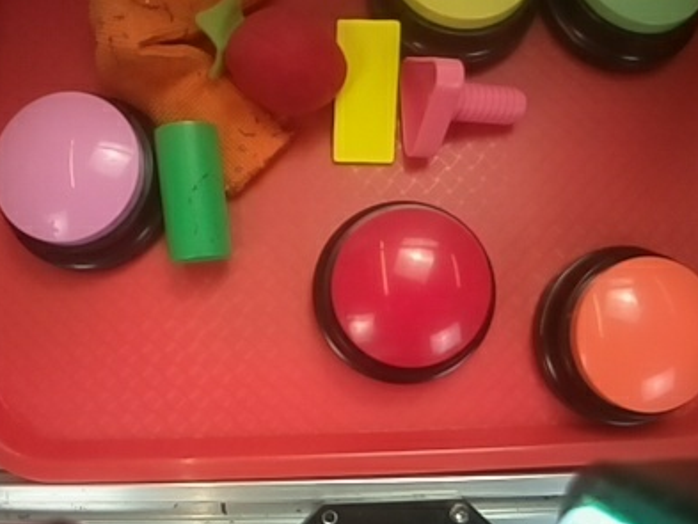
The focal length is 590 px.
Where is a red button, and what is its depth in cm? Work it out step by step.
Location: (405, 290)
Edge pixels: (340, 228), (466, 355)
Size in pixels = sqrt((466 - 340)^2 + (355 - 228)^2) = 179 px
True size ≈ 8.1 cm
Depth = focal length * true size / size in pixels = 590 * 8.1 / 179 = 26.7 cm
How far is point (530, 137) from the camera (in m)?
0.293
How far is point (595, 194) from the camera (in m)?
0.293
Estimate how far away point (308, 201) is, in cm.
28.9
